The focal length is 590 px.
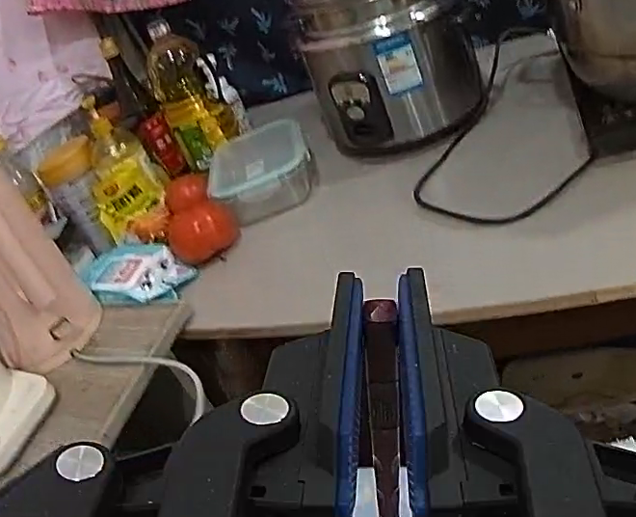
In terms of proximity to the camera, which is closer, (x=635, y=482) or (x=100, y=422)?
(x=635, y=482)

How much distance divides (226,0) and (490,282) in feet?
2.641

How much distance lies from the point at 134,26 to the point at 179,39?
9.77 inches

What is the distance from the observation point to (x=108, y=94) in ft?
3.278

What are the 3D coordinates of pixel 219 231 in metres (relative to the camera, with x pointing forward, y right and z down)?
(0.779, -0.129, -0.034)

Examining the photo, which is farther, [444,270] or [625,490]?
[444,270]

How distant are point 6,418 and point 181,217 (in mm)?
353

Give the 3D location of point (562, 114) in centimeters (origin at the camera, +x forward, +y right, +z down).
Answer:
(74.5, 33.1, -18.9)

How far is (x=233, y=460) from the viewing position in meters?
0.073

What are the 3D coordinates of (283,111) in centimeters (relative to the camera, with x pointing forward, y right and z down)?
(114.1, -6.9, -28.4)

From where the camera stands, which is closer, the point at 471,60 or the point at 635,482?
the point at 635,482

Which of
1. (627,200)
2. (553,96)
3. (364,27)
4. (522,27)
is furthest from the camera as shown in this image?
(522,27)

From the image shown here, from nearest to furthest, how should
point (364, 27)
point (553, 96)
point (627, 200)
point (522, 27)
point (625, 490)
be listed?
point (625, 490), point (627, 200), point (364, 27), point (553, 96), point (522, 27)

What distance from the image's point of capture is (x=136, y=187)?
86.1cm

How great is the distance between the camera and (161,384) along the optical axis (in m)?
0.726

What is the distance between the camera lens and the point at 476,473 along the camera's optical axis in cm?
7.3

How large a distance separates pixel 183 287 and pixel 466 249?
0.370 meters

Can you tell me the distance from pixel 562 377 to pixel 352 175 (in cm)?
50.6

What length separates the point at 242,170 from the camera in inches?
32.72

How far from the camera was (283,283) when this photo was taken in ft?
2.289

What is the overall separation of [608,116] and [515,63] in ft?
1.164

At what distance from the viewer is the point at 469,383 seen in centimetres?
8.9

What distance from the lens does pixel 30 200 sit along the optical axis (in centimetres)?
88.5
